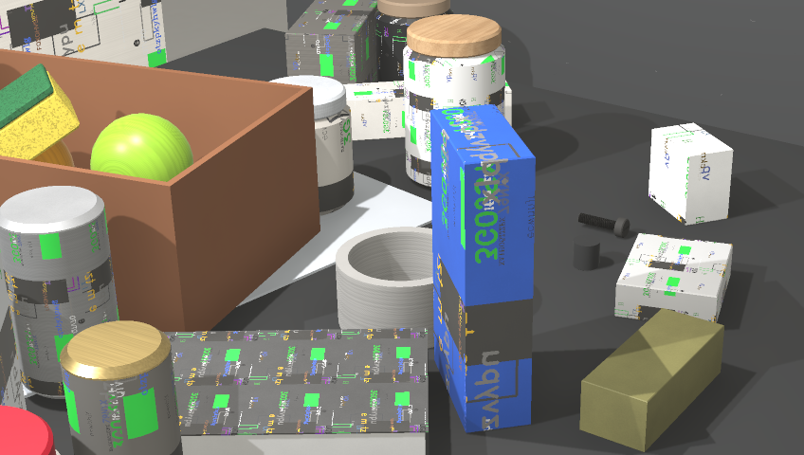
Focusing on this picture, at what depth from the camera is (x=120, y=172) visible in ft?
3.277

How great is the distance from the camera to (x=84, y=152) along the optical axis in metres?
1.140

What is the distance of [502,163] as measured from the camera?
0.752 meters

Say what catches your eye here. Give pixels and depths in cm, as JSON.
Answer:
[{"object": "can", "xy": [55, 276], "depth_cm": 82.4}]

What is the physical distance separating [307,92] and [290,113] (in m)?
0.029

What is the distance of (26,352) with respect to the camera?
2.801 feet

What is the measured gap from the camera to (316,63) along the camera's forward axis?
1.309 m

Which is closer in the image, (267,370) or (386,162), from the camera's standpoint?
(267,370)

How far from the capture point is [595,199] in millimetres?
1129

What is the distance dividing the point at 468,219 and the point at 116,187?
0.832 ft

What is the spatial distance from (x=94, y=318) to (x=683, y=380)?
14.27 inches

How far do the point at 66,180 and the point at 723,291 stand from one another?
45.7 centimetres

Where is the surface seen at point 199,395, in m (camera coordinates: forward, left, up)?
(0.806, 0.119, -0.099)

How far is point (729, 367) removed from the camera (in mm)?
884

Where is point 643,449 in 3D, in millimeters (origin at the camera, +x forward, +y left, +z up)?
(799, -141, -130)

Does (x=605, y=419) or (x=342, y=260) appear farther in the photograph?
(x=342, y=260)

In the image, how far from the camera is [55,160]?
107.5 cm

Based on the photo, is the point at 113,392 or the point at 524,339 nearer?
the point at 113,392
